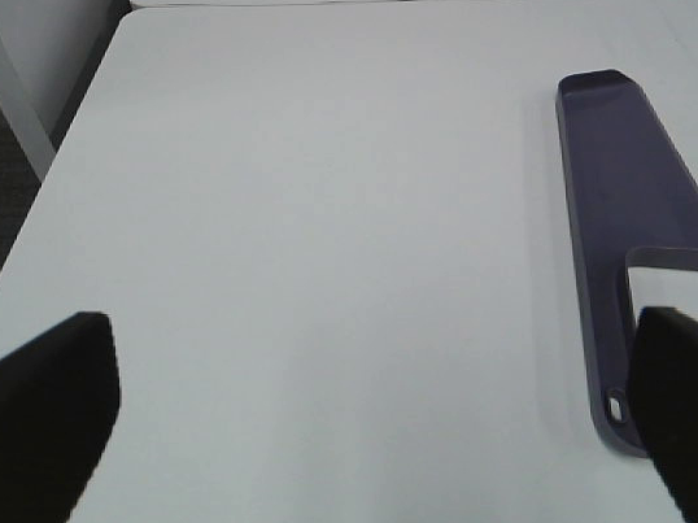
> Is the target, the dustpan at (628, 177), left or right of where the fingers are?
Right
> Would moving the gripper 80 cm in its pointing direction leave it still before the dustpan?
No
